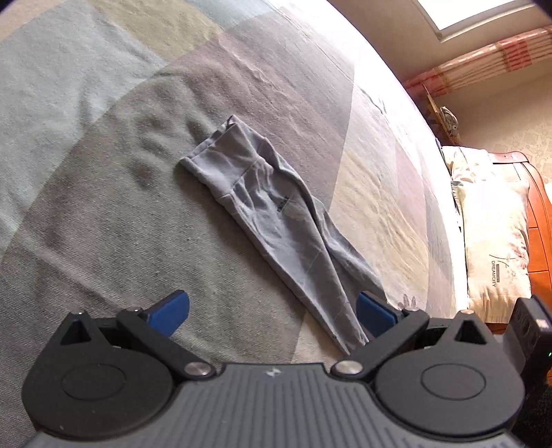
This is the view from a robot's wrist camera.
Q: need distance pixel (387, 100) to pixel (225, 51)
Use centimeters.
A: 59.0 cm.
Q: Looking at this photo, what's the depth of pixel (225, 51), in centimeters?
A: 24.6 cm.
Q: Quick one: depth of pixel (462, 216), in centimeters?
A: 99.2 cm.
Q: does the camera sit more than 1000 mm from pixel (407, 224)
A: No.
